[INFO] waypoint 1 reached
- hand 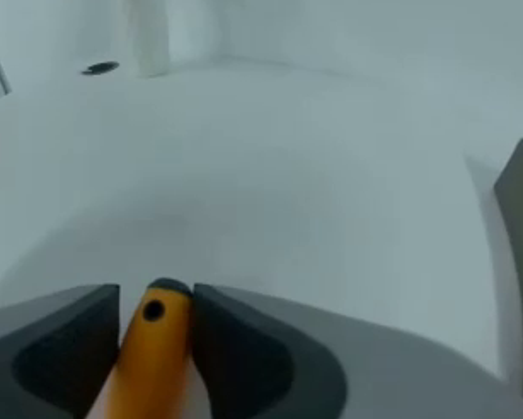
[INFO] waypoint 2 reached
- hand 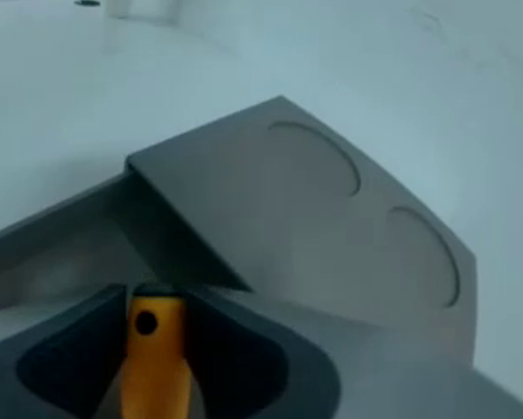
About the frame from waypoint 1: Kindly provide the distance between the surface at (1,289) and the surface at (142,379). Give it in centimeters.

about 10.1 centimetres

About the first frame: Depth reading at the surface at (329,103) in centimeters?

about 27.0 centimetres

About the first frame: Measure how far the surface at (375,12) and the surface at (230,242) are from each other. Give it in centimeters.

about 30.9 centimetres

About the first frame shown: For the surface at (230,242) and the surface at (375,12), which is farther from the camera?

the surface at (375,12)

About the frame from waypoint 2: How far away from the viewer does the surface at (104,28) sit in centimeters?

about 30.9 centimetres

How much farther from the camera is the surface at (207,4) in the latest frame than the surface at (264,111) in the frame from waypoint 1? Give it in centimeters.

13.4 centimetres

